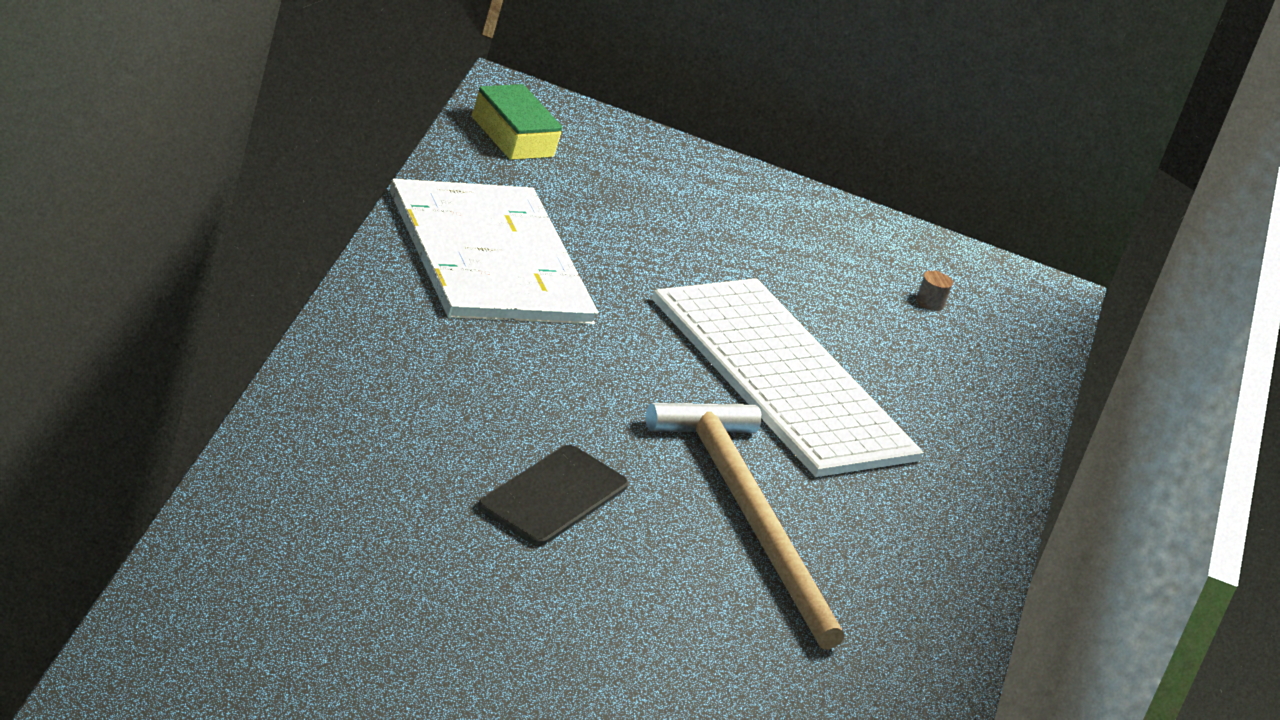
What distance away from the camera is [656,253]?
345.8 centimetres

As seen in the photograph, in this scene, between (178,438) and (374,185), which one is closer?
(178,438)

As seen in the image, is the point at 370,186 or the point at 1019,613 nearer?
the point at 1019,613

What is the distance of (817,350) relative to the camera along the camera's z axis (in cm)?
335.1

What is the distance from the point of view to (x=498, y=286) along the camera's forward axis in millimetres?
3294

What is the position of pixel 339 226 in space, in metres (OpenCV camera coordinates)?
(-0.458, -0.204, 5.105)

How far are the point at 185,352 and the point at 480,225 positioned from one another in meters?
0.683

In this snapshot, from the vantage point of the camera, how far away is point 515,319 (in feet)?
10.748

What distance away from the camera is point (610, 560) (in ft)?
9.799

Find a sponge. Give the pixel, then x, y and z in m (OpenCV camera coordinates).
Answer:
[516, 121], at (-0.130, -0.251, 3.529)

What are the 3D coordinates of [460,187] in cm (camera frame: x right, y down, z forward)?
(-18.4, -17.7, 343.3)

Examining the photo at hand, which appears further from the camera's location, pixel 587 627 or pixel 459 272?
pixel 459 272

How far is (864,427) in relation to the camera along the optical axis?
325.5 centimetres

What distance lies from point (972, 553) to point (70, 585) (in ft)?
3.771

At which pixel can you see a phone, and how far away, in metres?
(553,494), 3.033 metres

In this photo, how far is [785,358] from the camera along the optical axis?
332.1 cm

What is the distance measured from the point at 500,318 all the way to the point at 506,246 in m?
0.117

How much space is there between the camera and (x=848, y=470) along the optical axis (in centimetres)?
320.8

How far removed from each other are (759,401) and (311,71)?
7.820 ft
